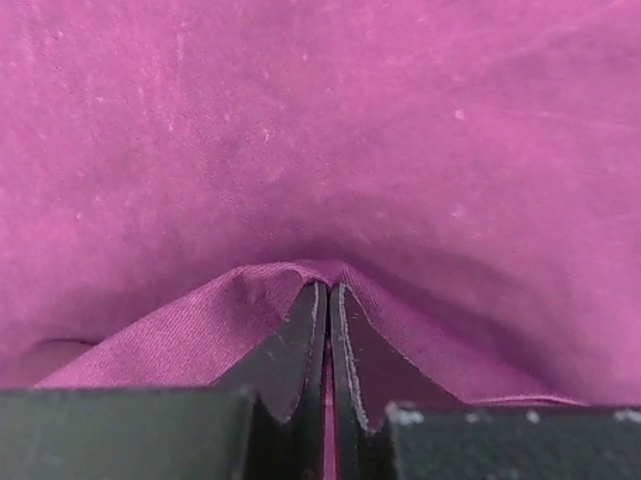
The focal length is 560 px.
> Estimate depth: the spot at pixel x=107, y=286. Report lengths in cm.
17.9 cm
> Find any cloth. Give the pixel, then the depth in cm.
x=295, y=52, 14.7 cm
